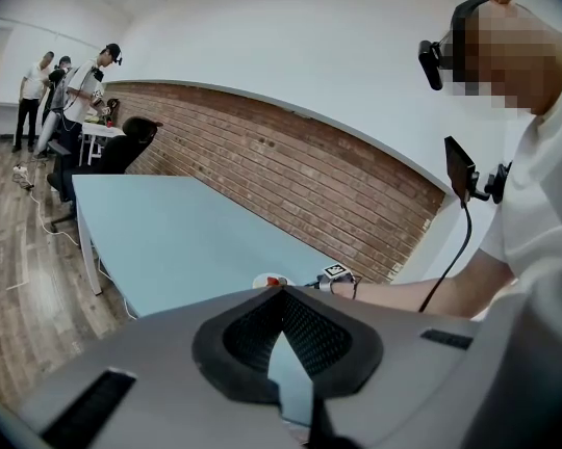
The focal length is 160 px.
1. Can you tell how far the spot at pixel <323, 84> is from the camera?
Approximately 61.0 centimeters
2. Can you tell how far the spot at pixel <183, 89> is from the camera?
Approximately 98.0 centimeters
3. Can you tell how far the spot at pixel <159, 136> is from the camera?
Approximately 114.3 centimeters
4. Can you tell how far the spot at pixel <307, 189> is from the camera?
Approximately 87.4 centimeters
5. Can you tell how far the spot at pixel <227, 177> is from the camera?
Approximately 100.8 centimeters
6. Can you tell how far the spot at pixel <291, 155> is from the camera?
Approximately 86.1 centimeters
